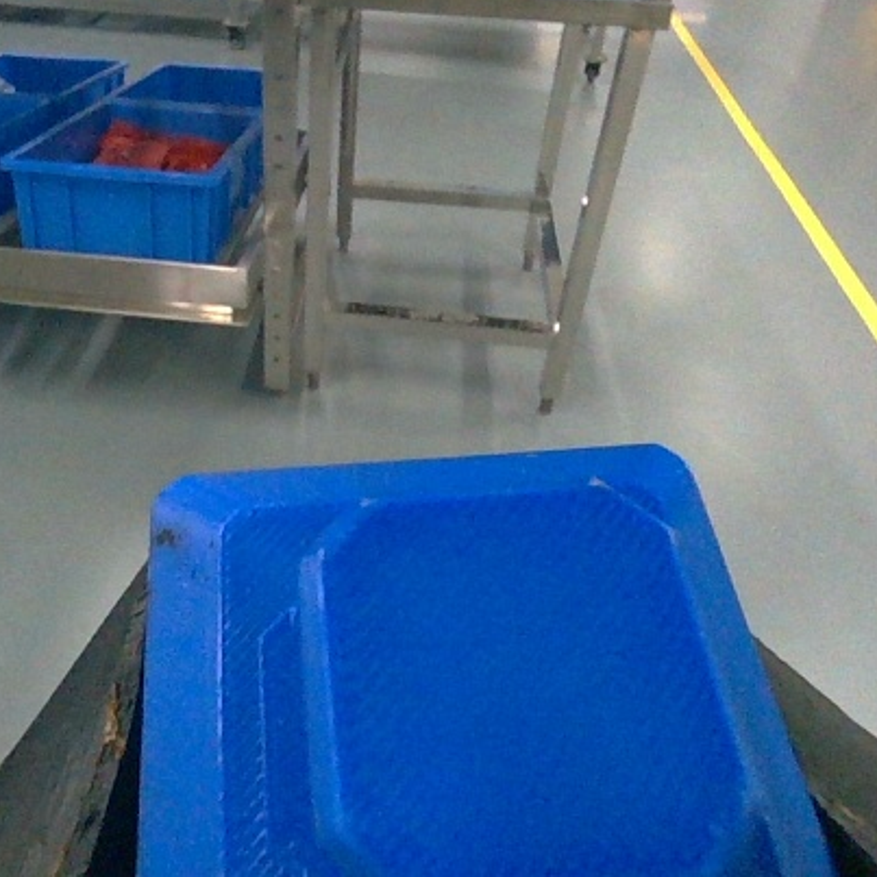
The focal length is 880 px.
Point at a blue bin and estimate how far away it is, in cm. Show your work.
Position in the image: (482, 664)
Endpoints: (146, 661), (758, 661)
Size in pixels = 758 − 146 = 612 px
Real size ≈ 4.7 cm
Depth = focal length × real size / size in pixels = 880 × 4.7 / 612 = 6.8 cm
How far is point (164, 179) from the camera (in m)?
1.371
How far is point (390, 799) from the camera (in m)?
0.061
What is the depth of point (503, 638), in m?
0.066
